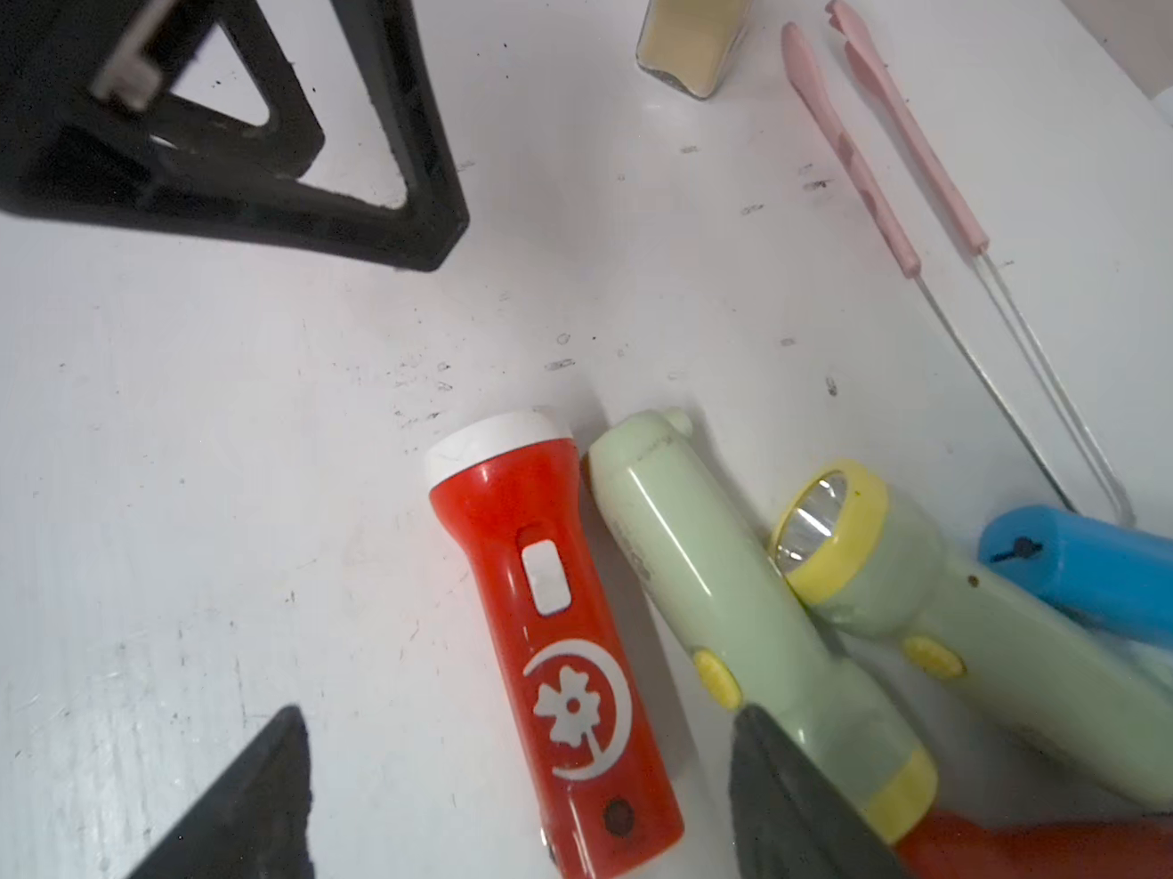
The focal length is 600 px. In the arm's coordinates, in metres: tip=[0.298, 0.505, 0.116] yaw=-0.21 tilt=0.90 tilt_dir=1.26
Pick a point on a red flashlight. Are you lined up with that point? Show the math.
Red flashlight: at (551, 634)
Going straight down, the gripper lands at: (487, 717)
Error right in the picture ≈ 0.015 m
Error up in the picture ≈ 0.021 m
Picture right, in the arm's axes = (cos(yaw), sin(yaw)) = (cos(-0.21), sin(-0.21)) = (0.978, -0.208)
Picture up, in the arm's axes = (-sin(yaw), cos(yaw)) = (0.208, 0.978)
Move = error right · picture right + error up · picture up = 0.015 · (0.978, -0.208) + 0.021 · (0.208, 0.978) = (0.019, 0.017) m
Goal = tip + move = (0.298, 0.505) + (0.019, 0.017) = (0.317, 0.522) m
Distance to move = √(0.019² + 0.017²) = 0.025 m
Lined up (within 0.02 m)? 0.025 ≥ 0.02, so no
